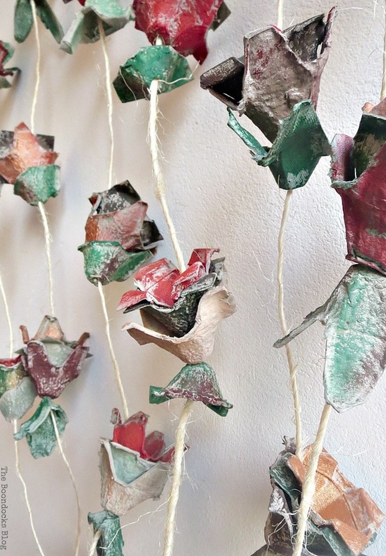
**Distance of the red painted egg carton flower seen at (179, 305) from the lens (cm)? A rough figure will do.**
31 centimetres.

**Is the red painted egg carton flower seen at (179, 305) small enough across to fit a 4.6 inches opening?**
Yep.

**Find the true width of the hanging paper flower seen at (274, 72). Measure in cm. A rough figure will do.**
7 centimetres.

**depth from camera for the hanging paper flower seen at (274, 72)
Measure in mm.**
290 millimetres.

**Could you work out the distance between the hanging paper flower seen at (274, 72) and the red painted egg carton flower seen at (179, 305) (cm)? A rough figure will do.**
12 centimetres.

